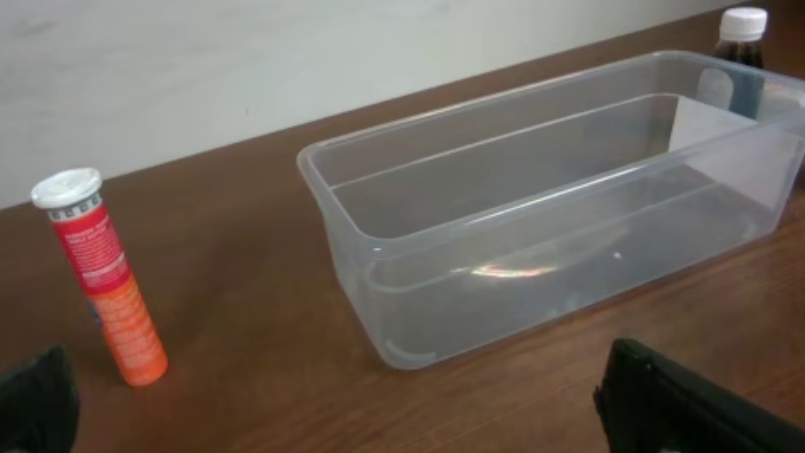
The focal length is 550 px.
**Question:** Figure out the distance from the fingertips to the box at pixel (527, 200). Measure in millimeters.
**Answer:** 210

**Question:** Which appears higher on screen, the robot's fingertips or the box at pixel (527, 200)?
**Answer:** the box at pixel (527, 200)

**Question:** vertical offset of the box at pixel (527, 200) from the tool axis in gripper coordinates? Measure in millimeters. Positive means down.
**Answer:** 61

